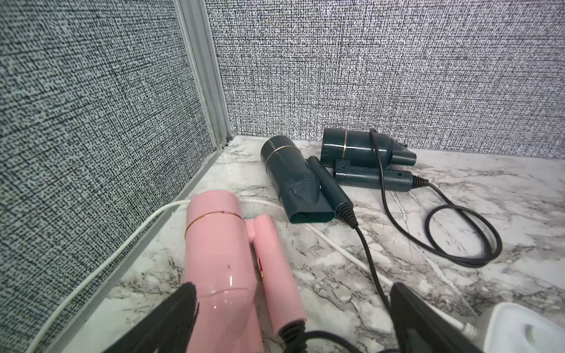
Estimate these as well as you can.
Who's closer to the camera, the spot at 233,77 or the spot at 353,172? The spot at 353,172.
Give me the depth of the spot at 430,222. 27.9cm.
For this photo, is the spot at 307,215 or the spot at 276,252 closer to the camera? The spot at 276,252.
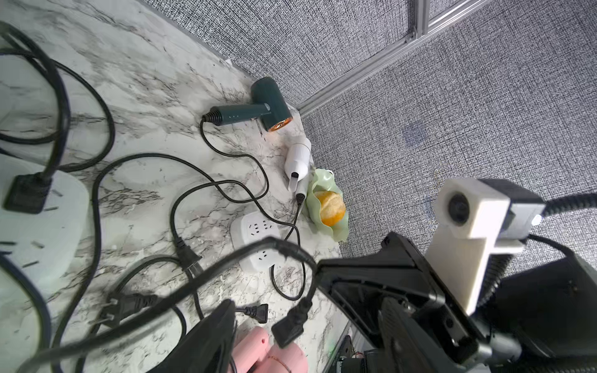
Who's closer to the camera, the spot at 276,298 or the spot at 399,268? The spot at 399,268.
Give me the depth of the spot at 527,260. 57.0cm.
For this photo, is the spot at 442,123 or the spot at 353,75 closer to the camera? The spot at 442,123.
